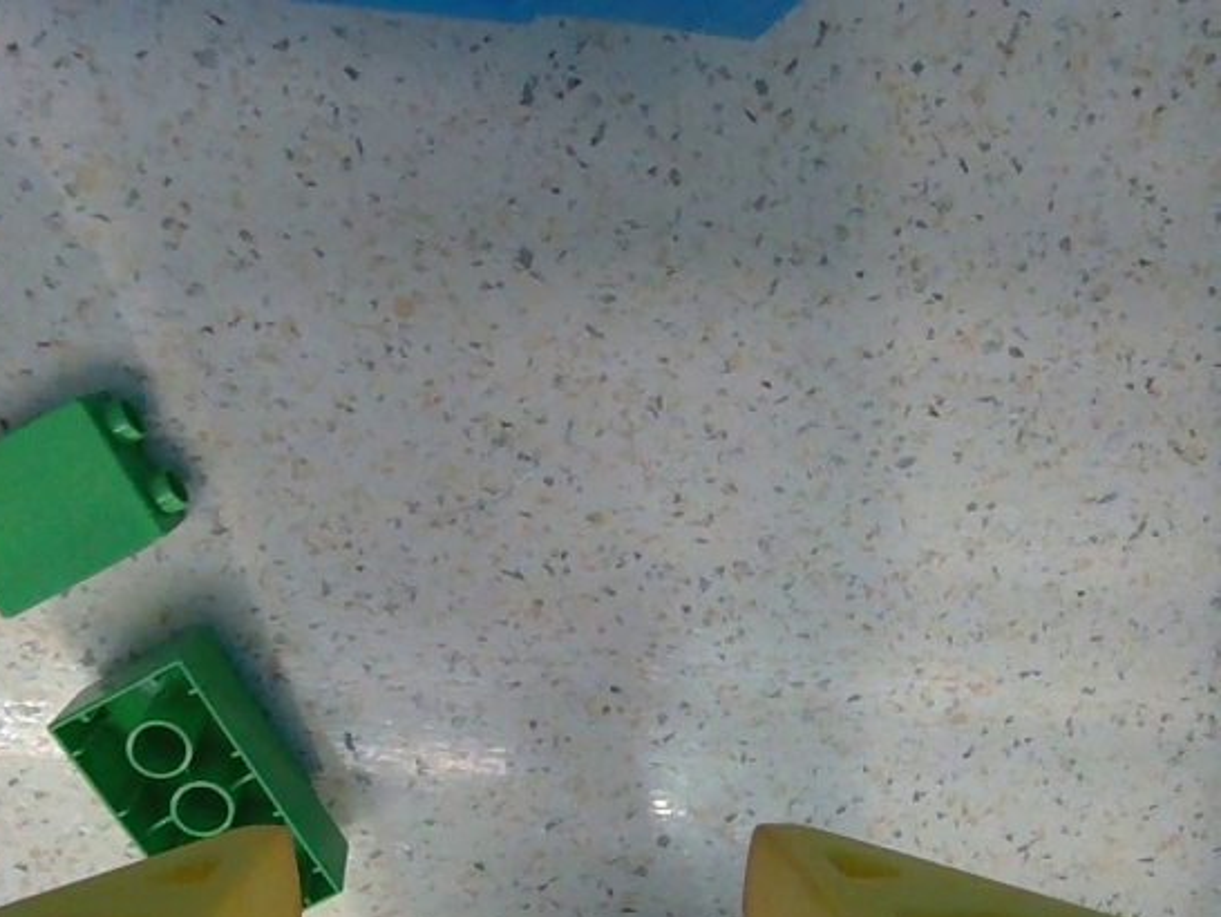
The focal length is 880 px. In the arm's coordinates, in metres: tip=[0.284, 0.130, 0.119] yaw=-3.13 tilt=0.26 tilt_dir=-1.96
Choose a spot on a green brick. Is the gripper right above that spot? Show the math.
Green brick: at (197, 768)
Going straight down, the gripper lands at: (469, 594)
Error right in the image ≈ -0.059 m
Error up in the image ≈ -0.031 m
Image right, in the arm's axes = (cos(yaw), sin(yaw)) = (cos(-3.13), sin(-3.13)) = (-1.000, -0.012)
Image up, in the arm's axes = (-sin(yaw), cos(yaw)) = (0.012, -1.000)
Move = error right × image right + error up × image up = -0.059 × (-1.000, -0.012) + (-0.031) × (0.012, -1.000) = (0.059, 0.032) m
Goal = tip + move = (0.284, 0.130) + (0.059, 0.032) = (0.343, 0.162) m
Distance to move = √(0.059² + 0.032²) = 0.067 m
Lined up (within 0.02 m)? 0.067 ≥ 0.02, so no
